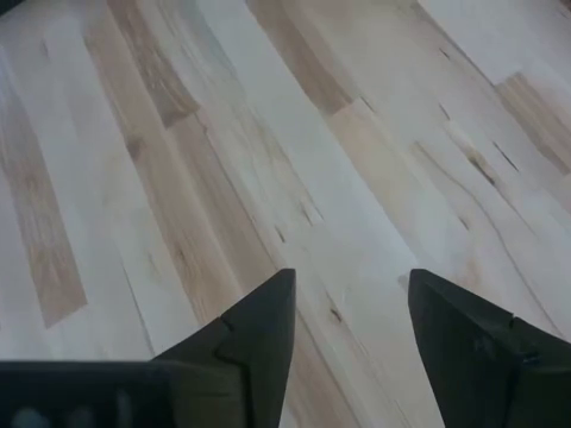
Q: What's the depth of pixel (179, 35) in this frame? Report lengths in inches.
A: 16.5 in
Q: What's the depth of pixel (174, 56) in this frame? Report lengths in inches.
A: 16.2 in
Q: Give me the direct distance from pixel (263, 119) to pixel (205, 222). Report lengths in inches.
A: 4.2 in
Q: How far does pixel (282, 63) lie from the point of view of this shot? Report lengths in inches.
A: 14.5 in
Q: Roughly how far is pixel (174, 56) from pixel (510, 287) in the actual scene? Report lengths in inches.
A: 15.0 in
